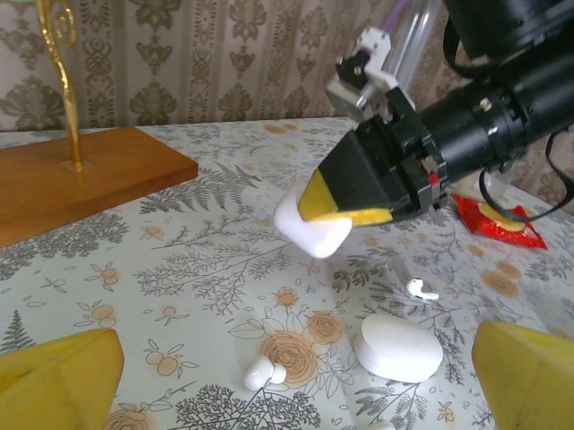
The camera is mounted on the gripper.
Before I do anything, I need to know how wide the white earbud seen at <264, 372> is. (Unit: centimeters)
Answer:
2.1 cm
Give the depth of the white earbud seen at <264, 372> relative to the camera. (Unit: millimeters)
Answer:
211 mm
